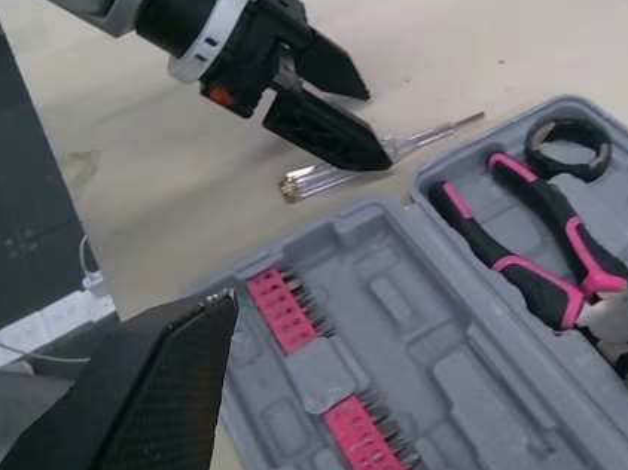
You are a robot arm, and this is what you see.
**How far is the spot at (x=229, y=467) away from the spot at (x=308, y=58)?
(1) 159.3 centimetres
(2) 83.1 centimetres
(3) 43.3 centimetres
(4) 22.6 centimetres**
(4)

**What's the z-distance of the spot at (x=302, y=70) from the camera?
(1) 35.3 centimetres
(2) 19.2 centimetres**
(1)

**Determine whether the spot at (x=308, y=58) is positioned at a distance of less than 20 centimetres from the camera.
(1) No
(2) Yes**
(1)

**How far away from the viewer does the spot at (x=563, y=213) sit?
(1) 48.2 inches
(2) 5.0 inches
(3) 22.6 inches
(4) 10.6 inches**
(4)

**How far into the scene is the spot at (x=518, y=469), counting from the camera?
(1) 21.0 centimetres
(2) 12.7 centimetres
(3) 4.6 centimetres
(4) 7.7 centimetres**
(1)

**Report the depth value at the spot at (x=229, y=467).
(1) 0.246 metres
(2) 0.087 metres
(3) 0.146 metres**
(1)

